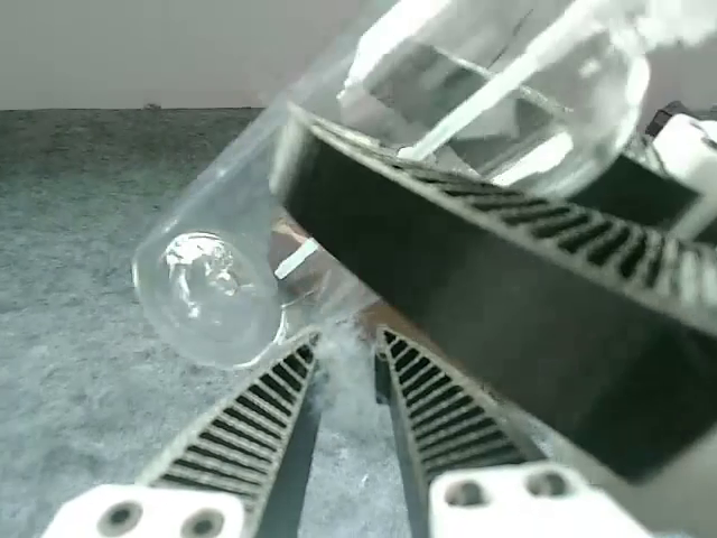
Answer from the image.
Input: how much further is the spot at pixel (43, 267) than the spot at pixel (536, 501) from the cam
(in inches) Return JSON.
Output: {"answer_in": 8.5}
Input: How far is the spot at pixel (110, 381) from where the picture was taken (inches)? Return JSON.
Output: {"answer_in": 9.6}
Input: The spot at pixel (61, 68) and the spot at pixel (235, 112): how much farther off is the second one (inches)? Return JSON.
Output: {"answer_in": 3.9}
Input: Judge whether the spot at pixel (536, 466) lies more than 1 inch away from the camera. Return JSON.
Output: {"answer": true}
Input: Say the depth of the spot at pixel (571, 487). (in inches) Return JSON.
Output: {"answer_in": 3.0}
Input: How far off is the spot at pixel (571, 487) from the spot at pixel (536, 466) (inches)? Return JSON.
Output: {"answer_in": 0.2}
